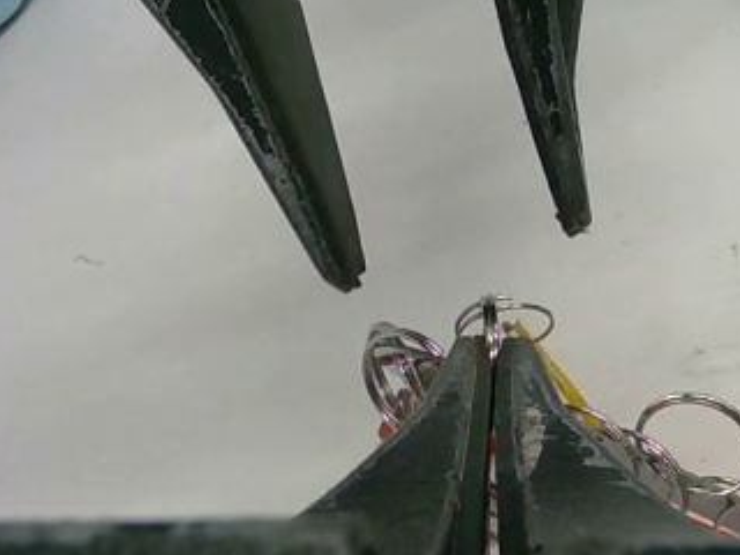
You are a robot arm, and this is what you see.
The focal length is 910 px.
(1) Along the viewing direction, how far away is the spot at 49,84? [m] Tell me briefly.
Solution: I'd estimate 0.514 metres.
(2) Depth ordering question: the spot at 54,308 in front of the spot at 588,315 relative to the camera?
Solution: Nope.
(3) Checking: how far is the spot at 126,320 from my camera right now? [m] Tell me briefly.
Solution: Somewhere near 0.384 metres.
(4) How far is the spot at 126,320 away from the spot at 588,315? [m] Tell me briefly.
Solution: Roughly 0.192 metres in a straight line.
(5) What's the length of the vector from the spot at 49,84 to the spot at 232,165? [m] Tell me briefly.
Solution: I get 0.160 metres.
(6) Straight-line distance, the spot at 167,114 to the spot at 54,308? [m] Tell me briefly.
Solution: Around 0.110 metres, point to point.
